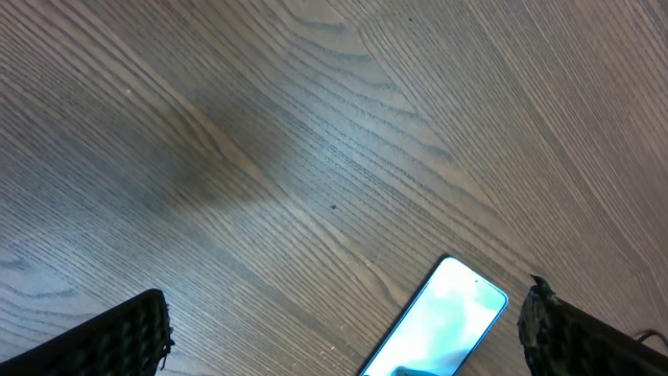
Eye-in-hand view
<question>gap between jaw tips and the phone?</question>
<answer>approx. 29.1 cm</answer>
